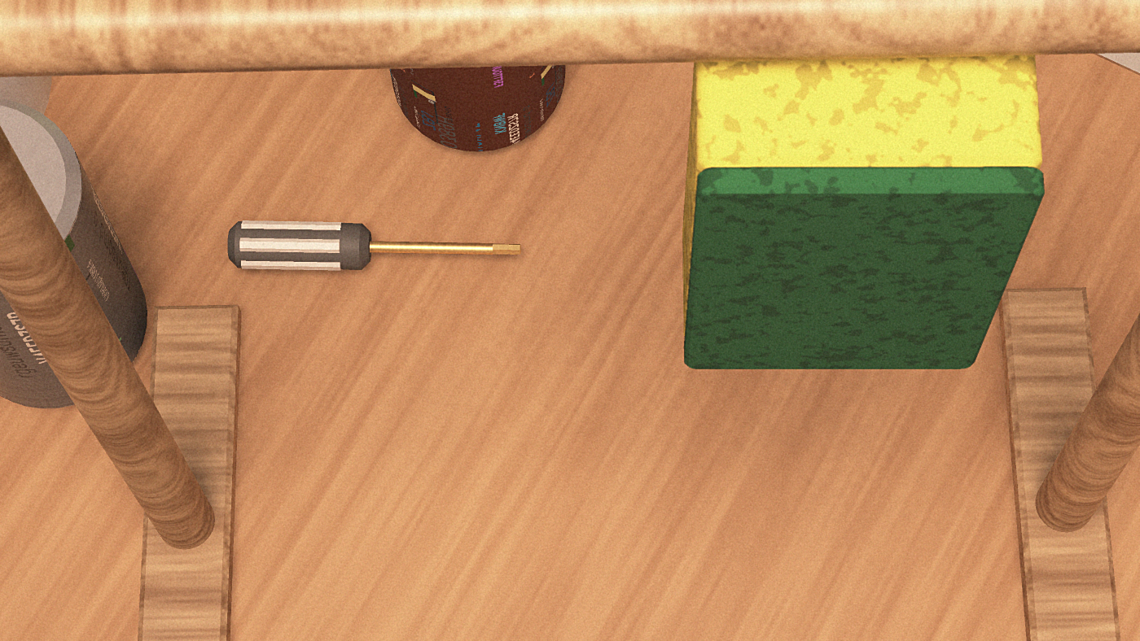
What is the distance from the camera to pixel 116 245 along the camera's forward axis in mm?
812

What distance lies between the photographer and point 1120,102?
890mm

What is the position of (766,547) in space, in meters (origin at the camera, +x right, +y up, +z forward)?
(0.068, -0.078, 0.832)

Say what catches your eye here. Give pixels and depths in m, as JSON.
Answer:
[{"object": "sponge", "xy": [855, 209], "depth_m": 0.495}]

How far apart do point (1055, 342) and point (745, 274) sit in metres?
0.343

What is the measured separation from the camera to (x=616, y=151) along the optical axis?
0.886 metres

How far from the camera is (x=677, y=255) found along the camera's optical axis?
87.1 centimetres

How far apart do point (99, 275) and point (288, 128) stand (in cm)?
12.6

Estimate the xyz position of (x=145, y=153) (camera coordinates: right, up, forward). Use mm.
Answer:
(-156, 62, 889)

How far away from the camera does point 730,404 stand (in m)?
0.851

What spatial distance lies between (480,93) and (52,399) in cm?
18.3

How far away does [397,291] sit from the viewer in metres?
0.868

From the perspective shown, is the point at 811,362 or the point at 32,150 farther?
the point at 32,150

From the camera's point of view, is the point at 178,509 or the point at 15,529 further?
the point at 15,529

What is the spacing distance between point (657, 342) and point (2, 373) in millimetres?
227

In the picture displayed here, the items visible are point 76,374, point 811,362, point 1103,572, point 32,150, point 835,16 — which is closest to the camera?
point 835,16

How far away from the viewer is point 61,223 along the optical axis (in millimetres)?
749

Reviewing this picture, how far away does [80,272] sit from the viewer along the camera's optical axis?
62.0 centimetres
